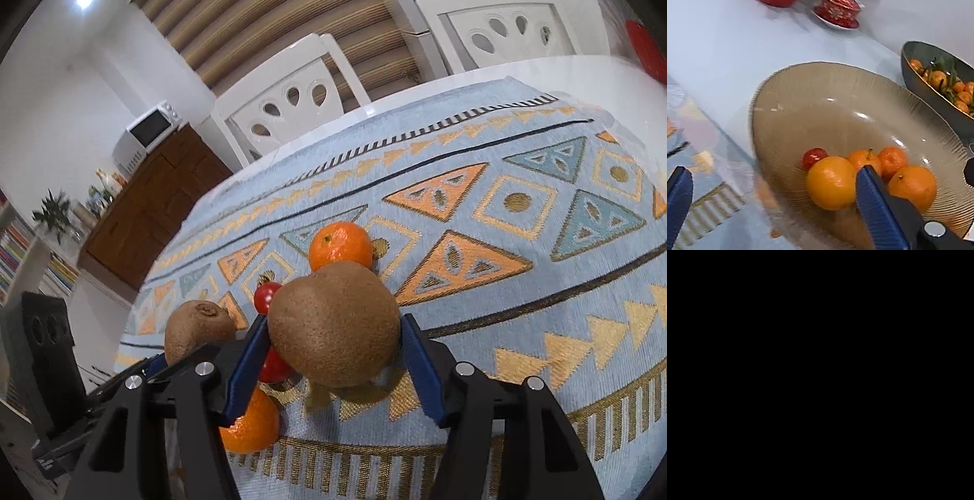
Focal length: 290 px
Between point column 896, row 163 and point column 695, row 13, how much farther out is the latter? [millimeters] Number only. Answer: 172
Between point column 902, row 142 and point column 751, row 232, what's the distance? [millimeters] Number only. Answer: 242
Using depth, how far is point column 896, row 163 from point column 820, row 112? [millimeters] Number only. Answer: 117
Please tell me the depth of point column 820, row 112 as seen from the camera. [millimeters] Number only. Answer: 377
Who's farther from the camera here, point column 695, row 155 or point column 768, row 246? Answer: point column 695, row 155
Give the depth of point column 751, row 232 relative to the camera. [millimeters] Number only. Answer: 235
